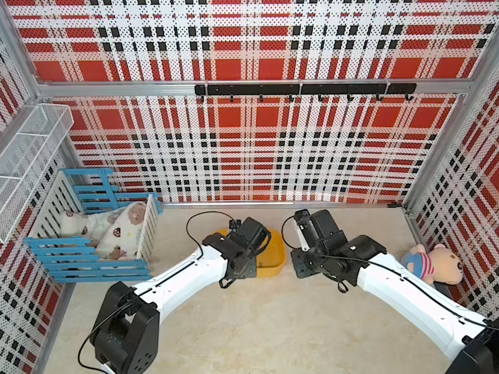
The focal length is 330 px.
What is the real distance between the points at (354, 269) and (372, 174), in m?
0.746
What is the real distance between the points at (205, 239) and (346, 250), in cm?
26.2
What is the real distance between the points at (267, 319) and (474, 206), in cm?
67.0
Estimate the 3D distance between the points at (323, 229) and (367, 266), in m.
0.116
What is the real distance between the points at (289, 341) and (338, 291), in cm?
30.9
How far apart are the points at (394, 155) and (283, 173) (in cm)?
37.5
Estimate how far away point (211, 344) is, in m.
0.905
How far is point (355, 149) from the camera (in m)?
1.120
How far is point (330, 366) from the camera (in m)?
0.867
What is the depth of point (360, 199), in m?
1.275
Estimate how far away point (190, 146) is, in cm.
110.5
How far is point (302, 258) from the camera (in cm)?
74.8
